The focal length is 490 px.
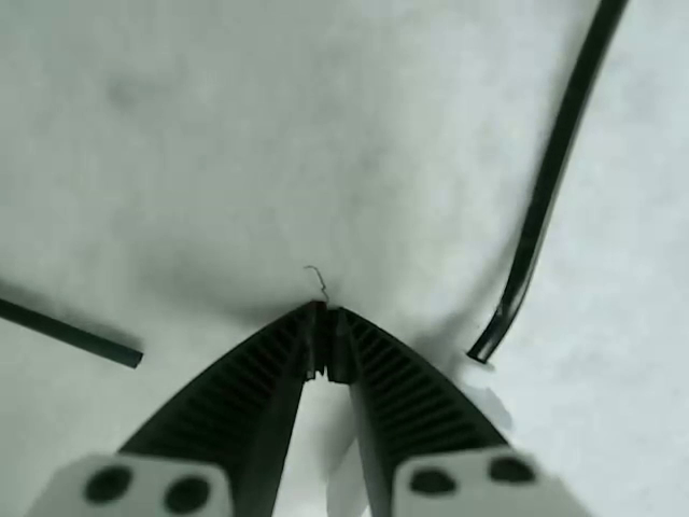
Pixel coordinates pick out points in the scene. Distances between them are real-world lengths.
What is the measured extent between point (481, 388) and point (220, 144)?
4.02 inches

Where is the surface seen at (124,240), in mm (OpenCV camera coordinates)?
(-58, -3, 133)

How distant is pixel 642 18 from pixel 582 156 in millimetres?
37

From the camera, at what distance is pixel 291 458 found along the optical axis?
159mm

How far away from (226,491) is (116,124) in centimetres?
9.4

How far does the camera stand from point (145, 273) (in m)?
0.136

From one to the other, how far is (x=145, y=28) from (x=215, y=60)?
17 millimetres

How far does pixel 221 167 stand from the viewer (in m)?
0.130

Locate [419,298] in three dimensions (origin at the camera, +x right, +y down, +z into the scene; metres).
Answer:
(0.024, 0.014, 0.146)

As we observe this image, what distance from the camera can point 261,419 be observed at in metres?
0.092

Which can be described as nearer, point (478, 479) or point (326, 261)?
point (478, 479)

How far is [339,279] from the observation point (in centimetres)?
14.2

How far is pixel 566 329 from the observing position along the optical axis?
0.498 feet

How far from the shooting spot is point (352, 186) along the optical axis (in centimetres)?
13.4

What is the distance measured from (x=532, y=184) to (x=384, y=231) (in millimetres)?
43

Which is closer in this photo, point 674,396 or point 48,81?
point 48,81

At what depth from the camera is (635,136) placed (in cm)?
13.6

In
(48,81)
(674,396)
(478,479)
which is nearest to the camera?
(478,479)

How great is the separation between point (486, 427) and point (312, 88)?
0.089 metres

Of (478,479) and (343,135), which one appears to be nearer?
(478,479)

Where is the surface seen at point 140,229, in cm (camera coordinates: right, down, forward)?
(-5.3, -0.6, 13.2)

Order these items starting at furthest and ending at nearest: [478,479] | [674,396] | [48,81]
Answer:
1. [674,396]
2. [48,81]
3. [478,479]

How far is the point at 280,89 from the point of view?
12.5cm
